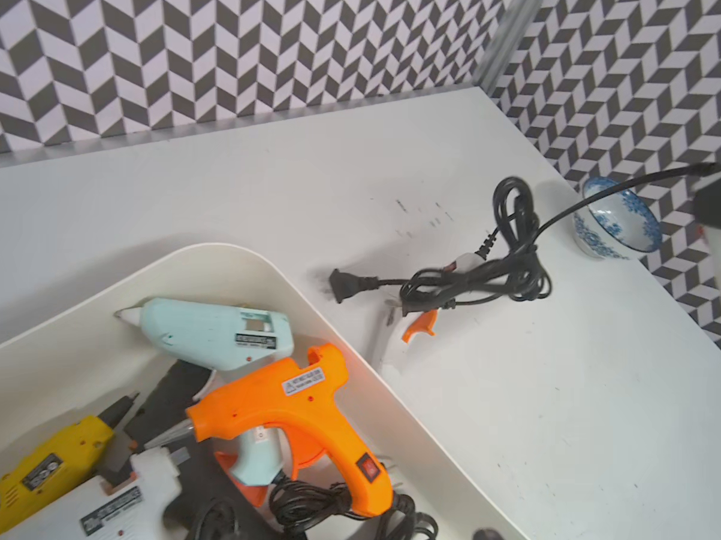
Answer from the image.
fingers to the orange gun how far
A. 0.044 m
B. 0.291 m
C. 0.082 m
D. 0.155 m
D. 0.155 m
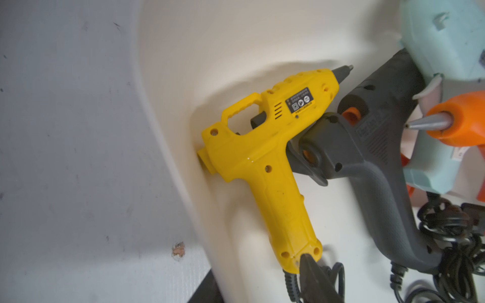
fingers to the yellow gun how far
A. 0.050 m
B. 0.028 m
C. 0.016 m
D. 0.009 m
A. 0.050 m
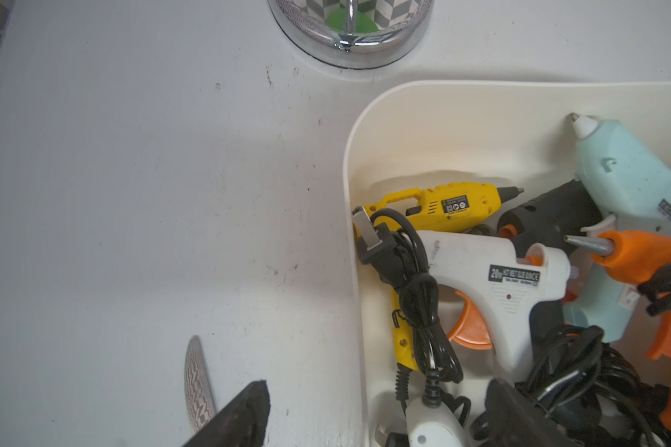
fingers to the orange gun located at x=633, y=253 how far
A. 0.175 m
B. 0.370 m
A. 0.175 m
